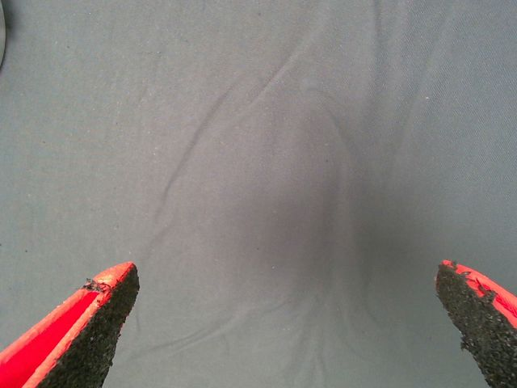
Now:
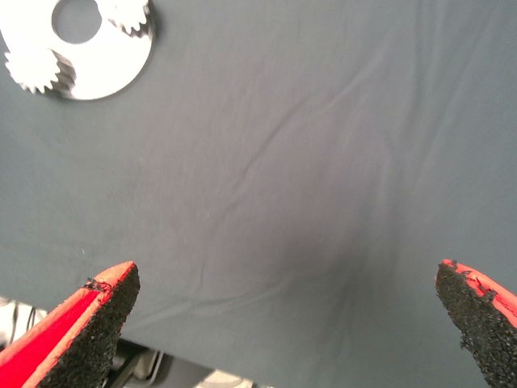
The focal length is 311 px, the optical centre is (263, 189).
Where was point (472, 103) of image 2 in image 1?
[457, 69]
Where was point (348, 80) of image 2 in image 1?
[283, 57]
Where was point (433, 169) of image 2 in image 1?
[408, 163]
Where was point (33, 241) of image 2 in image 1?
out of view
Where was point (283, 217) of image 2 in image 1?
[222, 243]
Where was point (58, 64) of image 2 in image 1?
out of view
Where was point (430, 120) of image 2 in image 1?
[401, 98]
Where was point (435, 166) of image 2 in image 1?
[411, 158]
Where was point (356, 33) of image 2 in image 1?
out of view
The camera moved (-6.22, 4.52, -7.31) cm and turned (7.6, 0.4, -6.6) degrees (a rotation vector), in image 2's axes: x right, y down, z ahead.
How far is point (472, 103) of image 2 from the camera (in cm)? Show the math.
Match in image 1: (457, 69)
Lens distortion: small
Without the rotation = (457, 69) rotated by (-7.6, -0.4, 6.6) degrees = (457, 136)
Shift in y = 136 − 103 = 33 px
Pixels from centre = 136 − 189 = -53 px
Depth = (focal length × move down − pixels from centre × move ahead) ÷ shift = (311 × 4.52 − (-53) × (-7.31)) ÷ 33 = (1405.72 − 387.43) ÷ 33 = 1018.29 ÷ 33 = 30.9 cm
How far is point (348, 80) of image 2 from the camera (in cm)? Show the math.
Match in image 1: (283, 57)
Lens distortion: small
Without the rotation = (283, 57) rotated by (-7.6, -0.4, 6.6) degrees = (292, 106)
Shift in x = 292 − 348 = -56 px
Pixels from centre = 292 − 263 = 29 px
Depth = (focal length × move right − pixels from centre × move ahead) ÷ shift = (311 × (-6.22) − 29 × (-7.31)) ÷ (-56) = (-1934.42 − (-211.99)) ÷ (-56) = -1722.43 ÷ (-56) = 30.8 cm
